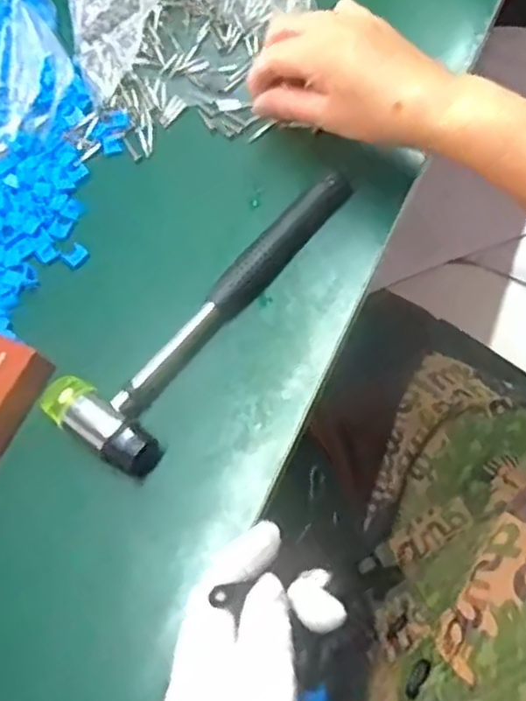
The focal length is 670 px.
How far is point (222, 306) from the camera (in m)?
0.44
